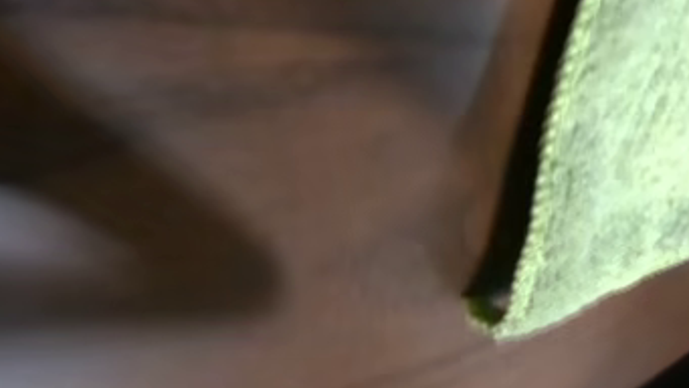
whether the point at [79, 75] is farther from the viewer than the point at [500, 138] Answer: No
